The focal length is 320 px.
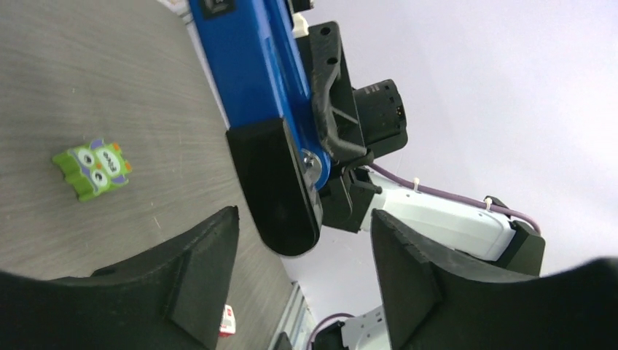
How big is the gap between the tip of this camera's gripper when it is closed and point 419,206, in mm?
234

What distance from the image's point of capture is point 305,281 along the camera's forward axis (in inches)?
32.09

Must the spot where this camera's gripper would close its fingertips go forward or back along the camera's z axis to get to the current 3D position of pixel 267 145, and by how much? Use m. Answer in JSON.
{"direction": "back", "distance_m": 0.029}

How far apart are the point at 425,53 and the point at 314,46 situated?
1.959 feet

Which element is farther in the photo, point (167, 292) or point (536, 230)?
point (536, 230)

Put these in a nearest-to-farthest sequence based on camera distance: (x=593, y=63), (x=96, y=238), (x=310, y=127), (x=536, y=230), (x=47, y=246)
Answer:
(x=310, y=127)
(x=47, y=246)
(x=96, y=238)
(x=536, y=230)
(x=593, y=63)

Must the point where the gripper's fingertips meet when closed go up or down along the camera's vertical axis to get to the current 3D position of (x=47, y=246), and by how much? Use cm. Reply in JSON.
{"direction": "down", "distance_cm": 4.0}

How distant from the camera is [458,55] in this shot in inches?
27.75

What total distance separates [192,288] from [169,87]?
554 mm

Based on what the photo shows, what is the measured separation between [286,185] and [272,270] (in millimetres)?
609

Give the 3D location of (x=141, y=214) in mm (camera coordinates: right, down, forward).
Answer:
(-200, 45, 375)

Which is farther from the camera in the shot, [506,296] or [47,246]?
[47,246]

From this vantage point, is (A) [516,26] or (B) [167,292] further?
(A) [516,26]

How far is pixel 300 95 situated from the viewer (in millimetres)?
156

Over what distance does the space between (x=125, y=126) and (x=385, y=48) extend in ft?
1.89

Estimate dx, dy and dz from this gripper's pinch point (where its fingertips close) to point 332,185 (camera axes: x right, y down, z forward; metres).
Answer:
(0.026, -0.010, 0.156)

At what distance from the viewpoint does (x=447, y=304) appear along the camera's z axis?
0.223 ft

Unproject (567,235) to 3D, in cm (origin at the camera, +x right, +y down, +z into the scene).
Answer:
(59.1, 13.2, 71.0)

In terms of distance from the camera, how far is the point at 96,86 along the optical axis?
1.256 ft

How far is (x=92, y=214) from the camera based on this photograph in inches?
12.15

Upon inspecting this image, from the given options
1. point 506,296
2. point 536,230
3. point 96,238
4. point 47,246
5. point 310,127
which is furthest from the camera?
point 536,230

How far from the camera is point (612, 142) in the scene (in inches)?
26.43

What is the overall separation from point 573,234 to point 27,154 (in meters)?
0.96

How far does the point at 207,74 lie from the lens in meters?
0.78

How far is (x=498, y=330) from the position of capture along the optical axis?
5.5cm

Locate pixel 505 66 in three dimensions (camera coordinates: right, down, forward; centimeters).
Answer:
(43.6, -24.5, 69.1)

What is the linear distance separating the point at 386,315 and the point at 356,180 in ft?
0.73
